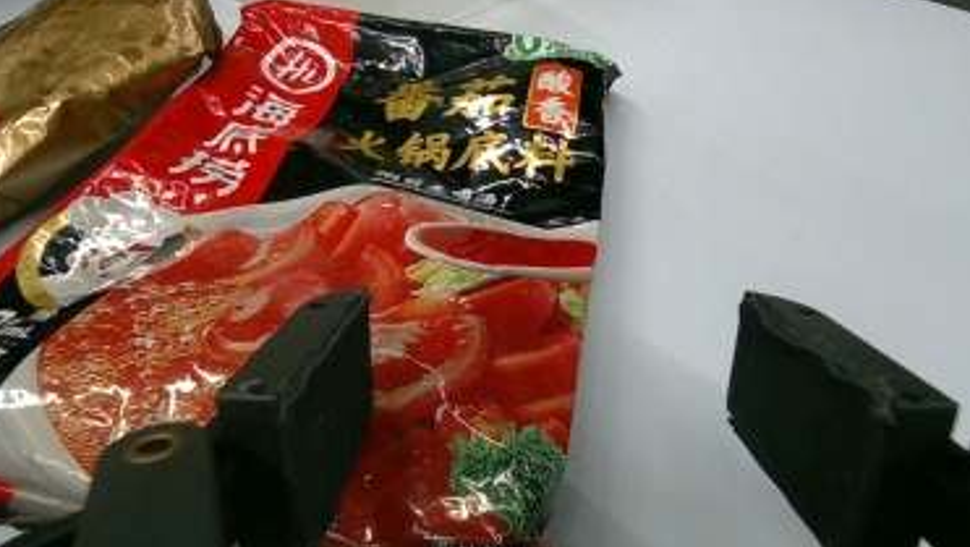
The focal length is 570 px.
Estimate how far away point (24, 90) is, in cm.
16.8
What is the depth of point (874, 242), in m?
0.194
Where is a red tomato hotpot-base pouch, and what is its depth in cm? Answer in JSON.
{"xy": [375, 231], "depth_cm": 14.1}
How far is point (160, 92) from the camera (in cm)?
18.3
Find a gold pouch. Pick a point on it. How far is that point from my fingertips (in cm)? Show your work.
Where the fingertips would meet: pixel (540, 315), depth ≈ 11.2 cm
Gold pouch: pixel (58, 77), depth ≈ 17.0 cm
Forward = object depth - fingertip depth = 17.0 - 11.2 = 5.8 cm
Right of the fingertips ≈ -14.1 cm
Down from the fingertips ≈ -6.8 cm
Total distance = √(forward² + right² + down²) = √(5.8² + (-14.1)² + (-6.8)²) = 16.7 cm
